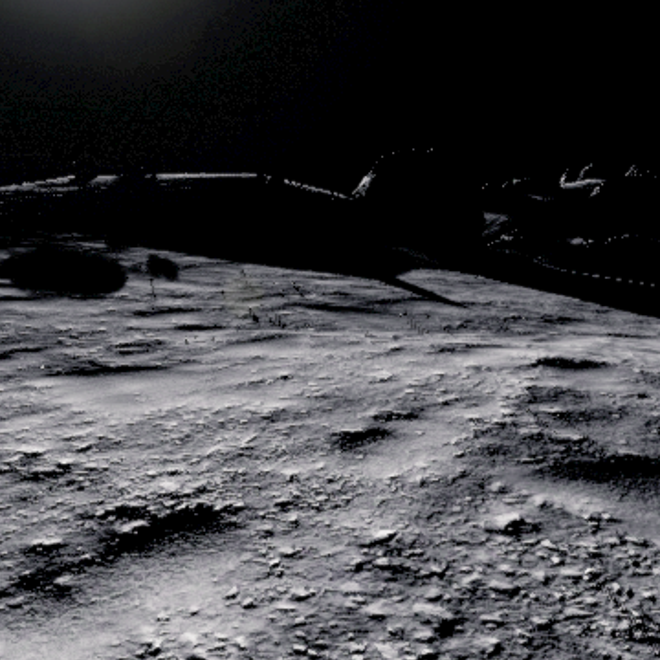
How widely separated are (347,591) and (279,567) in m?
0.28

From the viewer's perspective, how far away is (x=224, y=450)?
3.21 metres

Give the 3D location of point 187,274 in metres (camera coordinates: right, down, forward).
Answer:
(-2.61, -0.95, 10.71)

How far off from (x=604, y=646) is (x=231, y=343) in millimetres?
4807

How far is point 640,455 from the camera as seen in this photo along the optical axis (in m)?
3.22

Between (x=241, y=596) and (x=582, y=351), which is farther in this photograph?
(x=582, y=351)

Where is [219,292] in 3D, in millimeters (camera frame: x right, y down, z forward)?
(-1778, -541, 9313)

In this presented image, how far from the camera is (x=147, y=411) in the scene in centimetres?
392

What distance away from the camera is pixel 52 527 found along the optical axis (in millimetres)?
2382

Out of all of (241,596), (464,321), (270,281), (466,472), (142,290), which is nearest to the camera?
(241,596)

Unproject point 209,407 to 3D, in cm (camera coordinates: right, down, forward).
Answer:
(-84, 55, 396)

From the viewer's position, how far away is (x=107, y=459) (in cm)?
311

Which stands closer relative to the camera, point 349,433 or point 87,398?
point 349,433

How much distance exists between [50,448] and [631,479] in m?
3.15

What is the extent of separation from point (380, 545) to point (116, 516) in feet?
3.88

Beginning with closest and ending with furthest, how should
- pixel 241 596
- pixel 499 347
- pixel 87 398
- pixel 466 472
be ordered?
pixel 241 596 → pixel 466 472 → pixel 87 398 → pixel 499 347

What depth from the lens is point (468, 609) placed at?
1908 mm

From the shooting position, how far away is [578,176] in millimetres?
84340

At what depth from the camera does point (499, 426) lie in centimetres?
352

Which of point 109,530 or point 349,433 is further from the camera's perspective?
point 349,433

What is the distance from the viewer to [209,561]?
2116 millimetres

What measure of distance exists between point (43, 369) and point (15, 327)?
6.20 ft

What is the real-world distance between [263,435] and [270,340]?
2871mm
